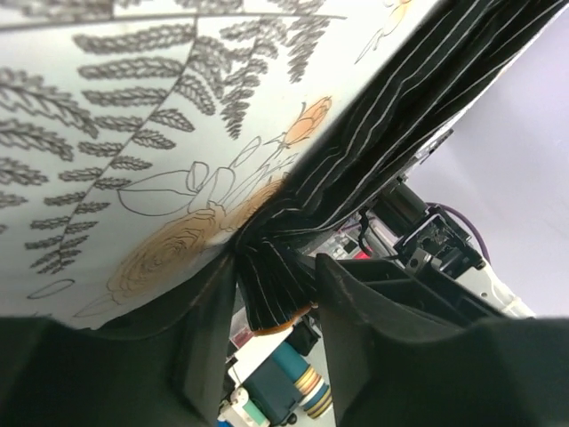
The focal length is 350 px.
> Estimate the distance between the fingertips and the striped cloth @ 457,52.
10.2cm
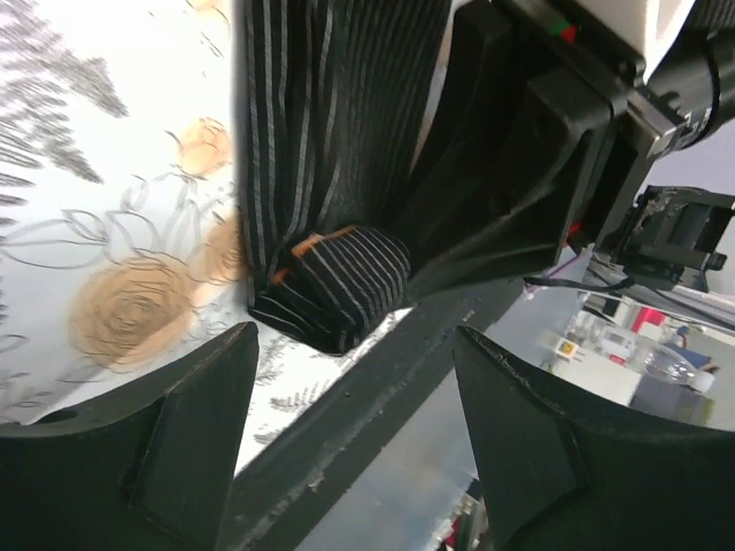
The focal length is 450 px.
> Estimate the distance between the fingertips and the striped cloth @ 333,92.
8.4cm
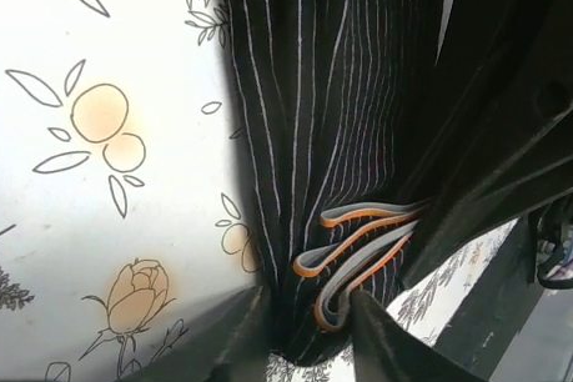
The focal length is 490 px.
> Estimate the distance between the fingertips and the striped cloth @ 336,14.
8.3cm
